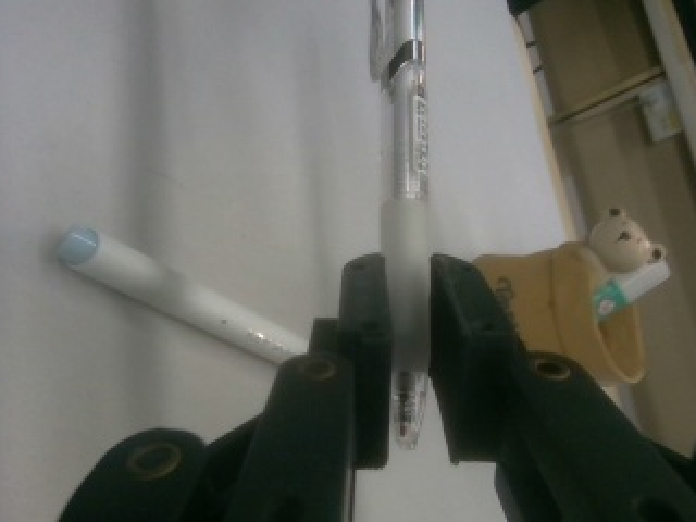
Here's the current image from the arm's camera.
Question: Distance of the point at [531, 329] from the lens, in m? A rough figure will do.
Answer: 0.24

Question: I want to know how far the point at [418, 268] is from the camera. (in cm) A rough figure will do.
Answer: 9

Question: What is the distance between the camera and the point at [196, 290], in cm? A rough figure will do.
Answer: 15

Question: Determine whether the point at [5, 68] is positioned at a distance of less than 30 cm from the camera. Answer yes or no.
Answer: Yes

